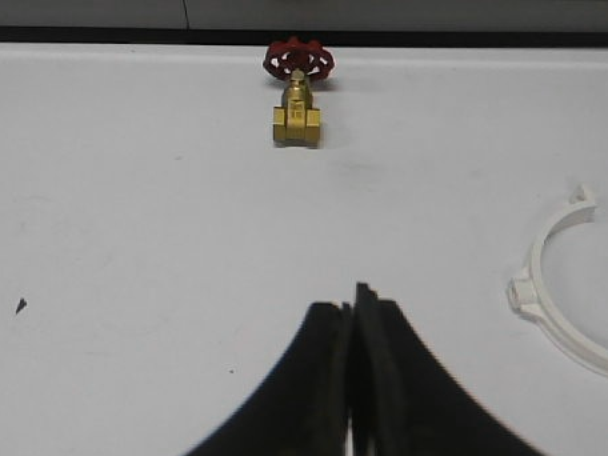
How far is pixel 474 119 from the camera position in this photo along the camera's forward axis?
496 millimetres

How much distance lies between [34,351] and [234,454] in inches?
13.95

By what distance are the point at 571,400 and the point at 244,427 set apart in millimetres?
346

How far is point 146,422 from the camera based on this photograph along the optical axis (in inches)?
14.52

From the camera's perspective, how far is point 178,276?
418 mm

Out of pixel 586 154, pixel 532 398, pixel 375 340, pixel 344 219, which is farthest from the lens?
pixel 586 154

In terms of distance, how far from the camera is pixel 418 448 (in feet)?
0.23

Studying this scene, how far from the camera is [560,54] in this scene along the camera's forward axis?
1.764 feet

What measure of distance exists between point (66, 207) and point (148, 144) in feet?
0.23

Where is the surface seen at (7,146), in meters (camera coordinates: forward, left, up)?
(0.474, 0.206, 0.058)

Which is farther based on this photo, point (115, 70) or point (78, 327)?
point (115, 70)

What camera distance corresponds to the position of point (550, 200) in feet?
1.49

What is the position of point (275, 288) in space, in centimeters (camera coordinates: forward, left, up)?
(41.5, 1.8, -3.8)

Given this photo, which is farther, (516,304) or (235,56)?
(235,56)

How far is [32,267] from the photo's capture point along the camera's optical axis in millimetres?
422

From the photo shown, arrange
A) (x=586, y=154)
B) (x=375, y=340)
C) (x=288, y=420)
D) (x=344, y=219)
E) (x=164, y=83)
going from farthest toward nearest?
(x=164, y=83) > (x=586, y=154) > (x=344, y=219) > (x=375, y=340) > (x=288, y=420)

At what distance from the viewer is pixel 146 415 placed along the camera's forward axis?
1.216 feet

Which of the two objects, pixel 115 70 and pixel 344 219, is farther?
pixel 115 70

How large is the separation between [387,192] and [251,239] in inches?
3.98

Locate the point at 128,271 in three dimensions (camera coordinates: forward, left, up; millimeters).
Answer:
(420, 109, -27)

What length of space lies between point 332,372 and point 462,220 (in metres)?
0.37

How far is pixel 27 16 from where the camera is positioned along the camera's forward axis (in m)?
0.52

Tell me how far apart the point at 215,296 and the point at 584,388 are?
22.6 cm
